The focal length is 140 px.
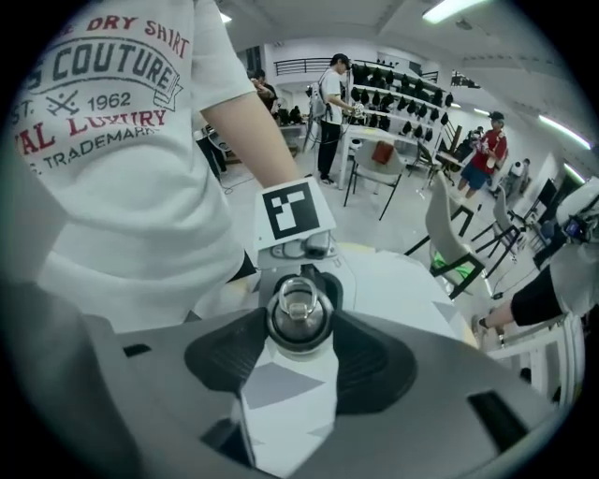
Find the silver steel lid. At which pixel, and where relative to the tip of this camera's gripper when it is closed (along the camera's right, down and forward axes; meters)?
(298, 316), offset (0.004, 0.001, -0.016)

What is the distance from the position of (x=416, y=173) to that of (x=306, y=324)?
3.61m

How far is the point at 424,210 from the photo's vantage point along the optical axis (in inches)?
62.32

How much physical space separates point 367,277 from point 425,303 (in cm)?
13.4

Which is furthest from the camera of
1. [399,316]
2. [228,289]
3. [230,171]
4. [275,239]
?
[230,171]

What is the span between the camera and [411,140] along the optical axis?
1979 millimetres

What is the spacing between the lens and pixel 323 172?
1855mm

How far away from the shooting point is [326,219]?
0.15 m

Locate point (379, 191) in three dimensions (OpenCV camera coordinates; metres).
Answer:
(1.141, -0.709, 1.850)

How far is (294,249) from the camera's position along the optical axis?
0.537ft

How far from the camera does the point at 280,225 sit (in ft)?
0.49

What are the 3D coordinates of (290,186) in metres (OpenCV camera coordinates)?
(-0.012, -0.057, 0.145)

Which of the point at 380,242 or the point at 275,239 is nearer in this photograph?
the point at 275,239

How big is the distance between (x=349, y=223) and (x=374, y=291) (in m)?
1.30

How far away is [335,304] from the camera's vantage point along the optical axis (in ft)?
0.56

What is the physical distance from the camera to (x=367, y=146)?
102.3cm

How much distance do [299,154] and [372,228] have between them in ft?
7.73

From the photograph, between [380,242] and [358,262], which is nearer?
[358,262]
